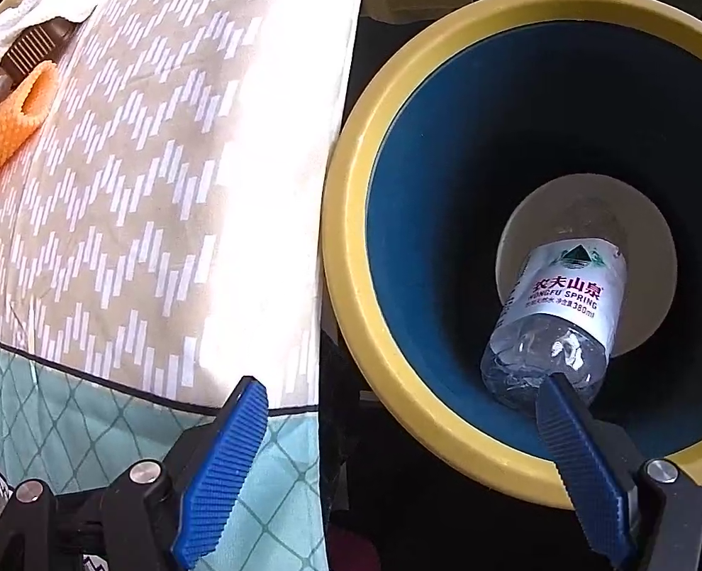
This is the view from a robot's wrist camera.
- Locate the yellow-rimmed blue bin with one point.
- (x=578, y=19)
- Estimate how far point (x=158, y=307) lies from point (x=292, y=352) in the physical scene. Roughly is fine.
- 51 millimeters.
